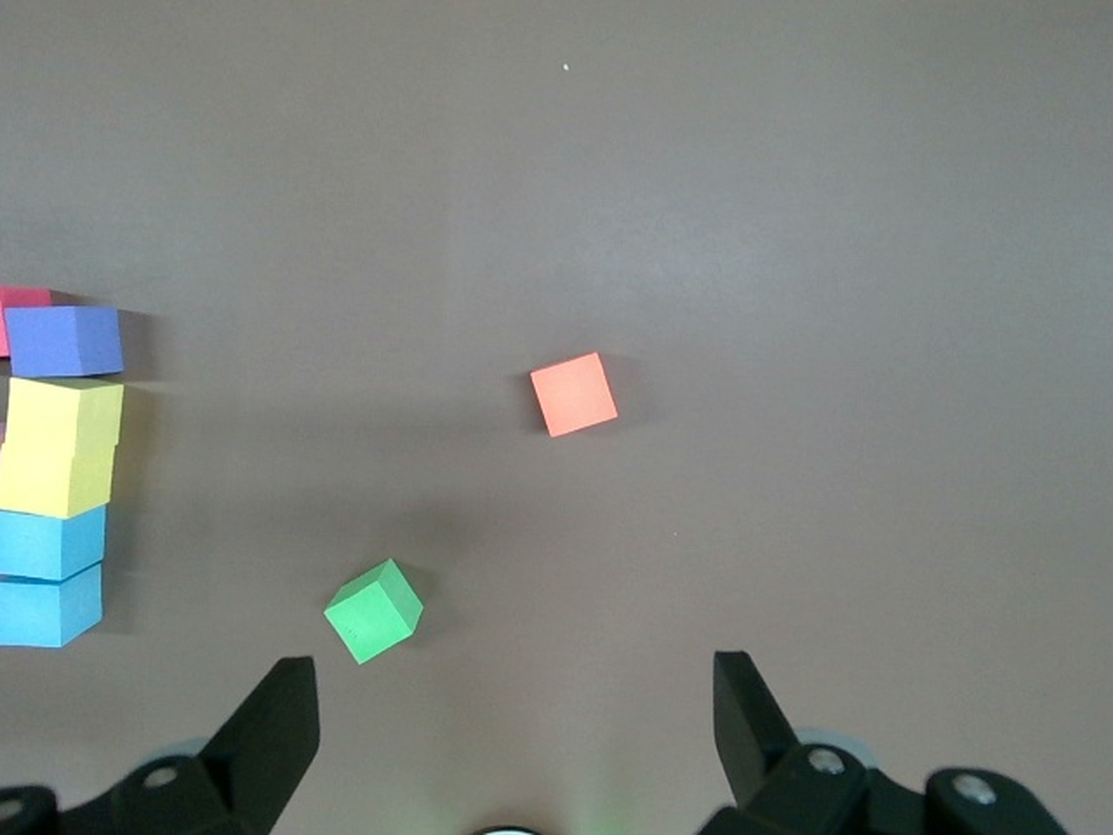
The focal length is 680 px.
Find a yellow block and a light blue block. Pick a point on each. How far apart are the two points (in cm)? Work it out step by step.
Yellow block: at (59, 416), depth ≈ 58.5 cm
Light blue block: at (44, 613), depth ≈ 61.6 cm
Offset in the image plane ≈ 18.6 cm
Depth offset = 61.6 − 58.5 = 3.1 cm
Total distance = √(offset in the image plane² + depth offset²) = √(18.6² + 3.1²) = 18.9 cm
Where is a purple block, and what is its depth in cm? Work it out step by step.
Pixel: (56, 340)
Edges: (63, 307), (63, 376)
Apparent size = 376 − 307 = 69 px
Actual size ≈ 6.0 cm
Depth = focal length × actual size ÷ apparent size = 680 × 6.0 ÷ 69 = 59.1 cm
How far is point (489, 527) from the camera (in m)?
0.67
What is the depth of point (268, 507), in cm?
66.3
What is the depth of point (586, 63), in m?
0.61
